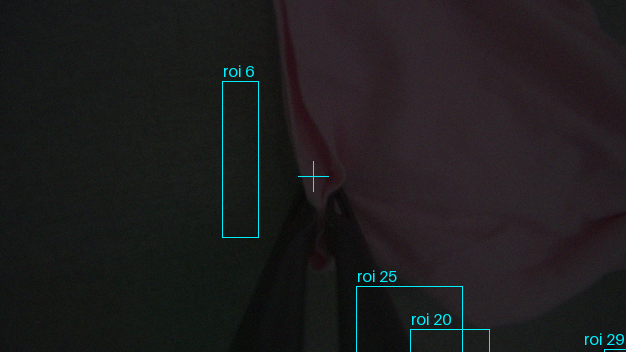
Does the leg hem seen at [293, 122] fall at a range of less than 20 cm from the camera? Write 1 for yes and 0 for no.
1
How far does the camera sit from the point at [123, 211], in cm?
8.2 cm
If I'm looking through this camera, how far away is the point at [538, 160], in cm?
13.5 cm
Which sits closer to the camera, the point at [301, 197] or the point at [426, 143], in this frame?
the point at [301, 197]
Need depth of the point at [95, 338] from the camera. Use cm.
8.2 cm
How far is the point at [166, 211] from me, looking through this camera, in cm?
8.5 cm
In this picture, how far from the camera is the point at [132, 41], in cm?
8.0 cm
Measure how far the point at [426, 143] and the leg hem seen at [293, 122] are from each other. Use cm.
6.5 cm
